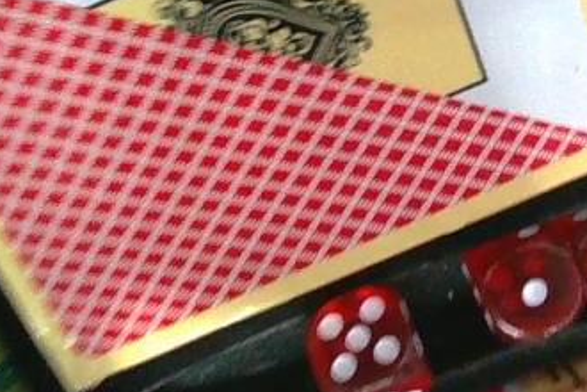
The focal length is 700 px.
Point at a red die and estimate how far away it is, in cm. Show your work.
Location: (363, 344)
Edge pixels: (313, 372), (417, 335)
Size in the image = sqrt((417 - 313)^2 + (372 - 335)^2) = 110 px
True size ≈ 1.7 cm
Distance = focal length * true size / size in the image = 700 * 1.7 / 110 = 10.8 cm
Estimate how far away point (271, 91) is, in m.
0.090
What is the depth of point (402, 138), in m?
0.094
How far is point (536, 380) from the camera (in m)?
0.112
